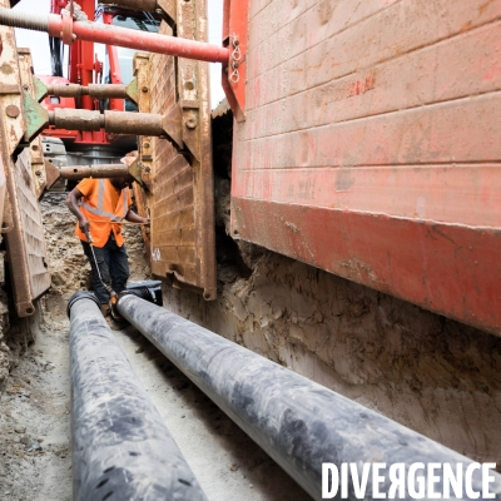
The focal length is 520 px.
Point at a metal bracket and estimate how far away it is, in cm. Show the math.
Position in the image: (33, 117)
Edges: (29, 93), (35, 137)
Span in the image = √((35 − 29)² + (137 − 93)²) = 44 px
Actual span ≈ 32.3 cm
Distance = focal length × actual span ÷ span in the image = 520 × 32.3 ÷ 44 = 381.7 cm
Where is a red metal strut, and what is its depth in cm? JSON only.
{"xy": [114, 35], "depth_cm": 309.1}
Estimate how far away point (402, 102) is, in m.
2.17
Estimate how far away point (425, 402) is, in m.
2.39
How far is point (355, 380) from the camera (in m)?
2.74
